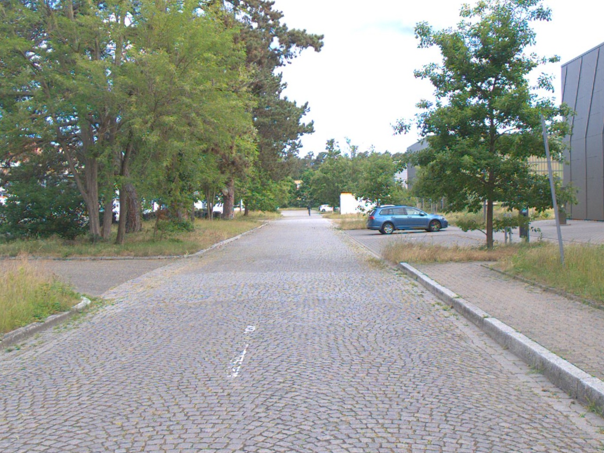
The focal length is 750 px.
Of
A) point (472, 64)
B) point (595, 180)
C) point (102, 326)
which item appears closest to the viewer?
point (102, 326)

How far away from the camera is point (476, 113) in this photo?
793 inches

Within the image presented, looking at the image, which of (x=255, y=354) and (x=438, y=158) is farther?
(x=438, y=158)

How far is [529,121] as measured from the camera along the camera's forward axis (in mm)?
19449

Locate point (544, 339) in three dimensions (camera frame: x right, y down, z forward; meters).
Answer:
(2.65, 1.18, 8.24)

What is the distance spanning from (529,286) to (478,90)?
9.85m

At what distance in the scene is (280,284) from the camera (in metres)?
14.8

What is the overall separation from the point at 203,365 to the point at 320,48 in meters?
31.7

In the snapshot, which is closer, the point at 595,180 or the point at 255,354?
the point at 255,354

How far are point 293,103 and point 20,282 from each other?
178 feet

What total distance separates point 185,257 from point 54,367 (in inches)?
661

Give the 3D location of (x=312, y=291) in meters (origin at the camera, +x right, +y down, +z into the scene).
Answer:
(0.20, 1.13, 13.63)

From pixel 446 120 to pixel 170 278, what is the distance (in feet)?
26.0

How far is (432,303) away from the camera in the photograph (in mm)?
12503

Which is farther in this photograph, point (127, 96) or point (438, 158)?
point (127, 96)

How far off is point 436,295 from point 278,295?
2841mm

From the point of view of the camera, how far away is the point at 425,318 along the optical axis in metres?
10.7

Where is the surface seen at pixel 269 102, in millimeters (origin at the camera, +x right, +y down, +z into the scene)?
(-2492, -9126, 57743)

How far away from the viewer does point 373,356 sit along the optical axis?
25.8 feet

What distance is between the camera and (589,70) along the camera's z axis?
4533 centimetres

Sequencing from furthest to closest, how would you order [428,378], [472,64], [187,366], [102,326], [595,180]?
1. [595,180]
2. [472,64]
3. [102,326]
4. [187,366]
5. [428,378]

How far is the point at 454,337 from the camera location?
9301mm

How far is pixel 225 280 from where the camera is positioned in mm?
15888
